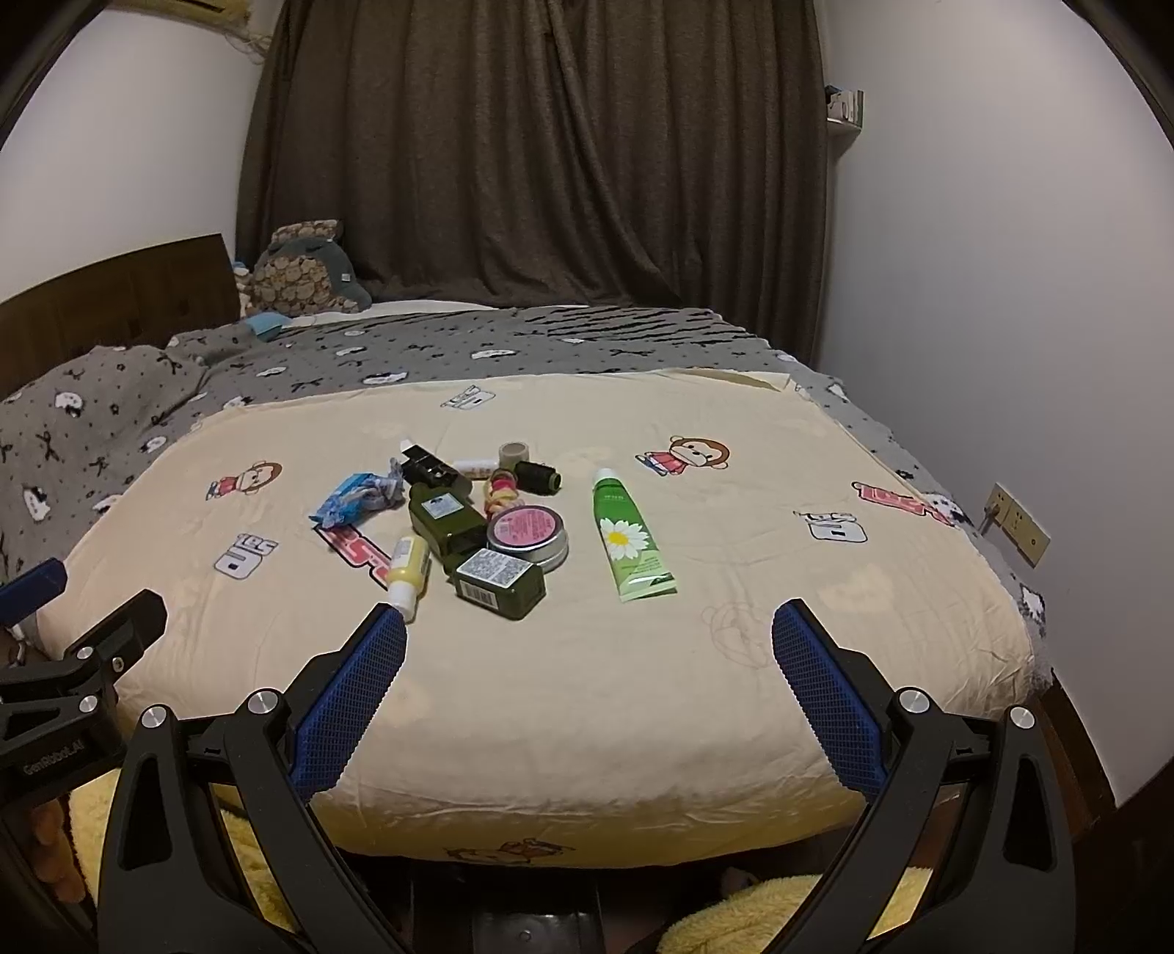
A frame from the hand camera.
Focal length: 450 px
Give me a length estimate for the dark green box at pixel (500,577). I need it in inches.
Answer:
Approximately 2.6 inches.
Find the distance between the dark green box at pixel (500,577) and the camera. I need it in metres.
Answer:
Approximately 0.315 metres.
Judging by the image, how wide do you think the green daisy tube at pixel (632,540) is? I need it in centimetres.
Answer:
Approximately 4.4 centimetres.
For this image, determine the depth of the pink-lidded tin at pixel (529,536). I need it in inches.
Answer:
Approximately 14.2 inches.
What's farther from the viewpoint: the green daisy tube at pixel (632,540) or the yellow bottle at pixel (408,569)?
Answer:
The green daisy tube.
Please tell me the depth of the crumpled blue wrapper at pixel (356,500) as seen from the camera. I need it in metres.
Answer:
Approximately 0.403 metres.
